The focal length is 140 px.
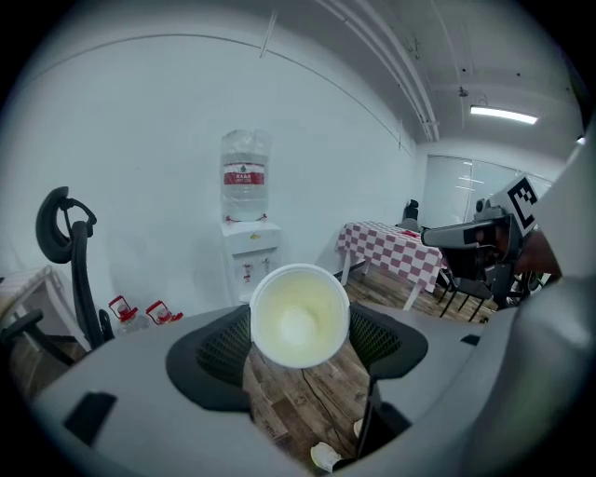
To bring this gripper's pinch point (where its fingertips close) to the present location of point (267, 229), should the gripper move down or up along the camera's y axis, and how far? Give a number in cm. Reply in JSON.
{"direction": "up", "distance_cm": 9.3}

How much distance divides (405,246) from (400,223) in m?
2.35

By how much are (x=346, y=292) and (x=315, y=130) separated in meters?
1.57

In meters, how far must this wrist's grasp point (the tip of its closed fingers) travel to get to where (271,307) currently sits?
0.03

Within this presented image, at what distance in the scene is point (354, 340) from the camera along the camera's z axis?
76 mm

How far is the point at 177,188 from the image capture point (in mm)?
561

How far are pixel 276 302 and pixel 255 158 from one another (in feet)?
2.09

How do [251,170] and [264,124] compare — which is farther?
[264,124]

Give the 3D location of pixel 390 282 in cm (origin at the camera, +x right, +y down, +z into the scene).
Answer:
(120.4, 59.1, 161.7)

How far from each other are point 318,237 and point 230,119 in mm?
1097

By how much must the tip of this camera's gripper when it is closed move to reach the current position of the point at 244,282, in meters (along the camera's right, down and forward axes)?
(-0.292, 0.180, 0.578)

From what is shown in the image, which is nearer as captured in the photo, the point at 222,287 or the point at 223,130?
the point at 223,130

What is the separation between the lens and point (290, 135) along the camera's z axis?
2.732ft

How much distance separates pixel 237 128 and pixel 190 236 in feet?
2.17

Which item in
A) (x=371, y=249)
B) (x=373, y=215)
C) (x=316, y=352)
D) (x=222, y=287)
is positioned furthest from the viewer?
(x=373, y=215)

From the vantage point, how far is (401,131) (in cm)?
180.2

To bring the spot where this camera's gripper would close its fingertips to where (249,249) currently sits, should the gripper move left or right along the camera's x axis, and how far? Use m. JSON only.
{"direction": "left", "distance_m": 0.238}

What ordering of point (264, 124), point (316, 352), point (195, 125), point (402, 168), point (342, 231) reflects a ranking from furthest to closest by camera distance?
point (402, 168) > point (342, 231) > point (264, 124) > point (195, 125) > point (316, 352)

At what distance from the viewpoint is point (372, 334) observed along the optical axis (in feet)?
0.21

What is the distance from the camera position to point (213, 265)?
0.80 metres

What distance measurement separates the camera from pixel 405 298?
1.31 meters

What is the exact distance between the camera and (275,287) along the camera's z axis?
0.10 m

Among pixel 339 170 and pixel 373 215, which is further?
pixel 373 215

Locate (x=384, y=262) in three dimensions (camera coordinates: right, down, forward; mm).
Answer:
(724, 208, 1085)

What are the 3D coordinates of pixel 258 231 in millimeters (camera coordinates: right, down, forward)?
(-186, -29, 630)

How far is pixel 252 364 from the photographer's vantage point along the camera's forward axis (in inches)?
26.45

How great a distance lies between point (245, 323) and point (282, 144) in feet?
3.32
